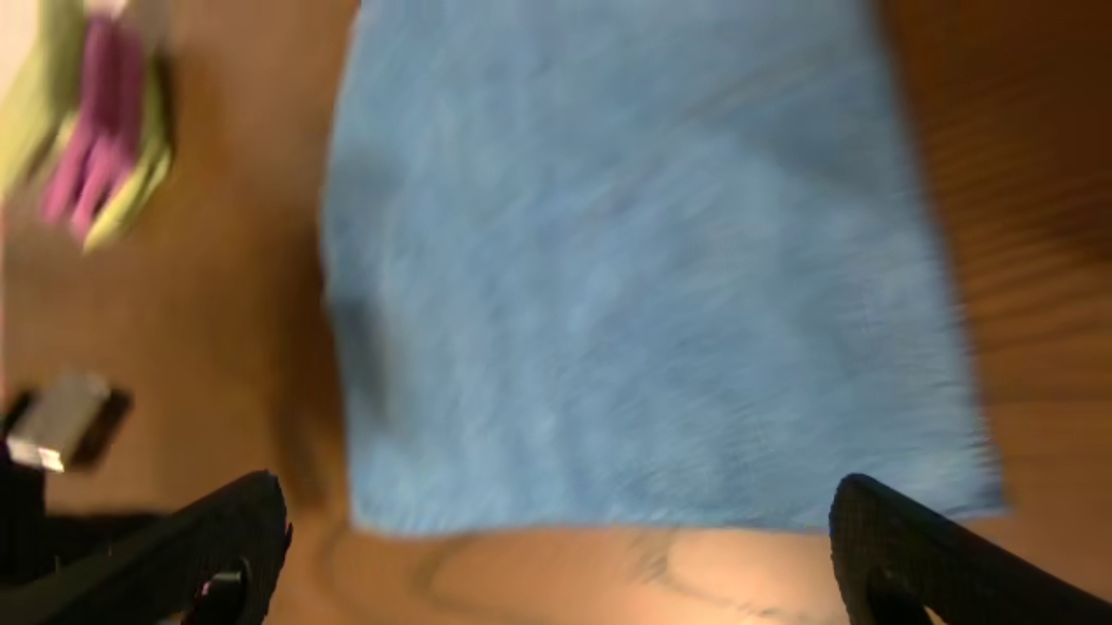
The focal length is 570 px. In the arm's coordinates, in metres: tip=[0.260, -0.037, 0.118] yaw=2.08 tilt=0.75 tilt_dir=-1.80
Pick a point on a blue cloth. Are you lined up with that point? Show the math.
Blue cloth: at (643, 306)
Going straight down, the gripper lands at: (757, 423)
Error right in the image ≈ -0.045 m
Error up in the image ≈ 0.043 m
Image right, in the arm's axes = (cos(yaw), sin(yaw)) = (cos(2.08), sin(2.08)) = (-0.487, 0.873)
Image up, in the arm's axes = (-sin(yaw), cos(yaw)) = (-0.873, -0.487)
Move = error right × image right + error up × image up = -0.045 × (-0.487, 0.873) + 0.043 × (-0.873, -0.487) = (-0.016, -0.060) m
Goal = tip + move = (0.260, -0.037) + (-0.016, -0.060) = (0.244, -0.097) m
Distance to move = √((-0.016)² + (-0.060)²) = 0.062 m
Lined up (within 0.02 m)? 0.062 ≥ 0.02, so no
